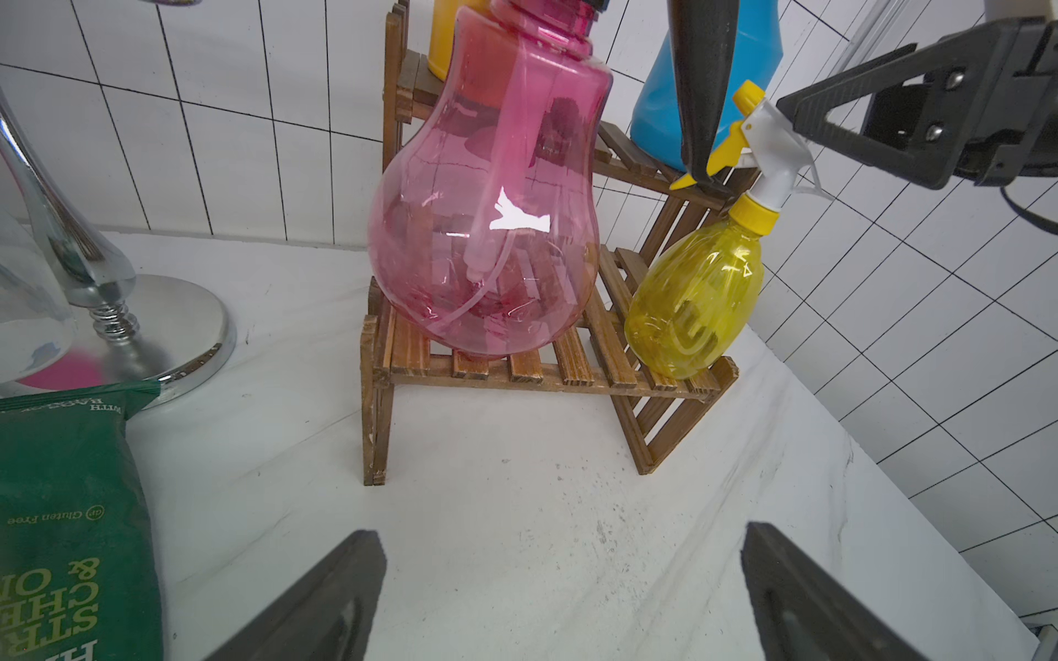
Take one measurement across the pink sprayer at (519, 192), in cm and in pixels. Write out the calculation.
Actual size ≈ 11.1 cm
Opposite edges: (409, 142), (597, 228)
Size in the image = sqrt((597 - 409)^2 + (228 - 142)^2) = 207 px
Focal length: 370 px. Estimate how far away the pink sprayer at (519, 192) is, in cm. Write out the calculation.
Distance = focal length * actual size / size in the image = 370 * 11.1 / 207 = 19.8 cm
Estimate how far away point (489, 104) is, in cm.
17.2
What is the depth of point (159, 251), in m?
0.405
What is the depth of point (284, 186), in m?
0.458
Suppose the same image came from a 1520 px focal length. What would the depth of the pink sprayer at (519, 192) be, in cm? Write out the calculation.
Distance = focal length * actual size / size in the image = 1520 * 11.1 / 207 = 81.5 cm
